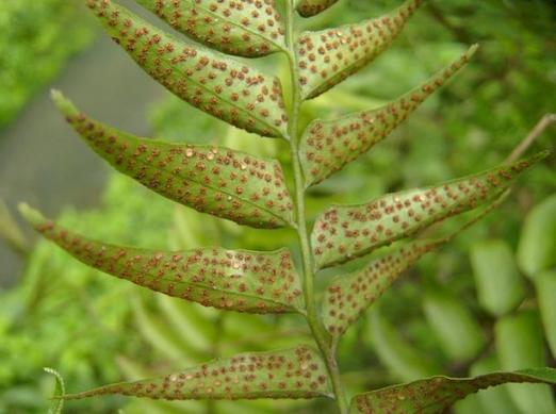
Operator: The curved leaflet at (191, 270) length? Use inches. No need to be exact. Leave out the unit.
Robot: 4
Operator: What is the depth value of the curved leaflet at (191, 270)? Use inches. No need to be exact. Leave out the unit.
Robot: 15
